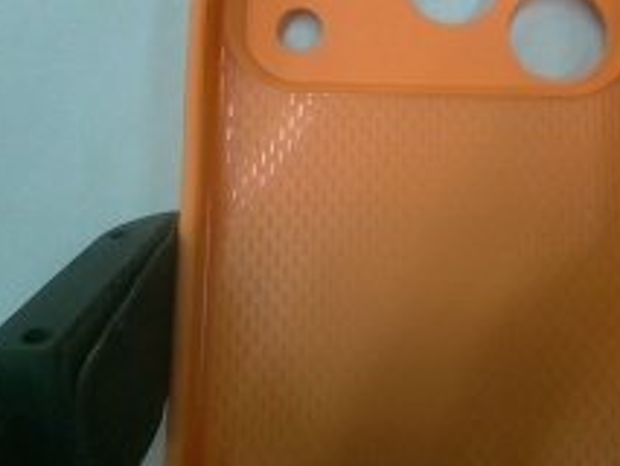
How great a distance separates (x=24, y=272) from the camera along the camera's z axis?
10.9cm

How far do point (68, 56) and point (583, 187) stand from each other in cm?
8.9

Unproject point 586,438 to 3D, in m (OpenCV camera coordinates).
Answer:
(0.039, 0.029, 0.085)

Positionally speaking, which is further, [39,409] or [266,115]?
[266,115]

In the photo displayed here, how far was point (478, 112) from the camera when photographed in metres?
0.092

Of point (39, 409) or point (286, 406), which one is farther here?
point (286, 406)

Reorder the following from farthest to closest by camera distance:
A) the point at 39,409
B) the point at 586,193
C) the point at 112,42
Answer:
the point at 112,42, the point at 586,193, the point at 39,409

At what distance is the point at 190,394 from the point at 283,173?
0.034 m

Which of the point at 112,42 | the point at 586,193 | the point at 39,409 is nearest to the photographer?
the point at 39,409

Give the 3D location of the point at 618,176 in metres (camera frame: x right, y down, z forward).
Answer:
(0.045, -0.008, 0.088)

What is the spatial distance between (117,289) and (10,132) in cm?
5.2

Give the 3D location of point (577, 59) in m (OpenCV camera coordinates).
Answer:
(0.041, -0.027, 0.093)

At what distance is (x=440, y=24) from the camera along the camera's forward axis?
0.309ft

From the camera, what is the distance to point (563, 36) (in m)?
0.094

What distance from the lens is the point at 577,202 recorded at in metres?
0.088

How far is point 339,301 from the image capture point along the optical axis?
0.298ft

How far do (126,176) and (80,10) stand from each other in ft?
0.104

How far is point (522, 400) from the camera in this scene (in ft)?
0.285

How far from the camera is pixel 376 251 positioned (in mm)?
91

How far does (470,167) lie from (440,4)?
2.7 centimetres

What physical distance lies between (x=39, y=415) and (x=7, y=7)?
8.1 centimetres

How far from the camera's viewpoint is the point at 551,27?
3.70 inches

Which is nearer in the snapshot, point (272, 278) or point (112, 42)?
point (272, 278)
